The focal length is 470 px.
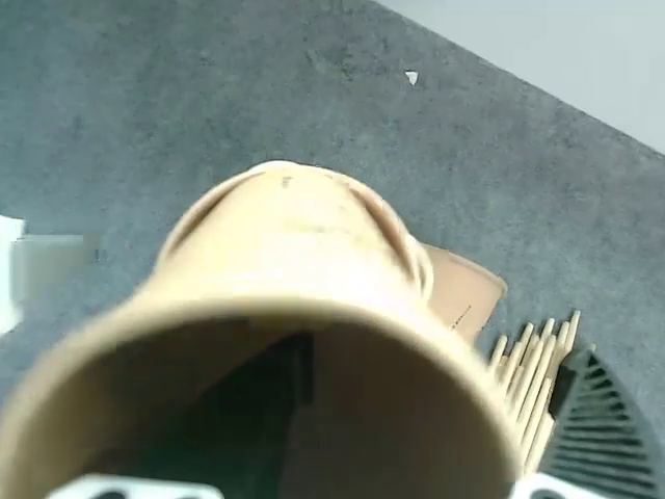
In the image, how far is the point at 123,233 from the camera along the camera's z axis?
30.3 centimetres

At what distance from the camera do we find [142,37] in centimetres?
35.2

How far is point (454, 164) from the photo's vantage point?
1.159 ft

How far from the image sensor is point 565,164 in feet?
1.20

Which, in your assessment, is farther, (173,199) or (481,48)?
(481,48)

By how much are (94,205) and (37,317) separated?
0.251ft

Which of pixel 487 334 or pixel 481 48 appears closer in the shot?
pixel 487 334

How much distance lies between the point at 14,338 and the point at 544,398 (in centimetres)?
32.7

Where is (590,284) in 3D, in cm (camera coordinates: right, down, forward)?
(17.7, 2.5, 33.7)

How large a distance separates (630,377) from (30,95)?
0.46m

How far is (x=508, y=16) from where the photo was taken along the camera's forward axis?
357 mm

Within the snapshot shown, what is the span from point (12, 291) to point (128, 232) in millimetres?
139

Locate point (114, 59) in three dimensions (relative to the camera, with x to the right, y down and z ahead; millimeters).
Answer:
(-166, -139, 343)

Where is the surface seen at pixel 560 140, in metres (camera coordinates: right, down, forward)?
(0.172, -0.086, 0.373)

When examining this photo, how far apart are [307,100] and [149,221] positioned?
14.5 cm

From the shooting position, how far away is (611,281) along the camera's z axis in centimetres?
33.9

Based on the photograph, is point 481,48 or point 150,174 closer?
point 150,174

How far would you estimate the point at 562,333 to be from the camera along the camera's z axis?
0.32 metres

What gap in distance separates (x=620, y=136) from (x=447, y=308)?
21.4 centimetres

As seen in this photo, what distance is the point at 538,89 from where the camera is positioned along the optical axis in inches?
15.20

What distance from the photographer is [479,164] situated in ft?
1.17
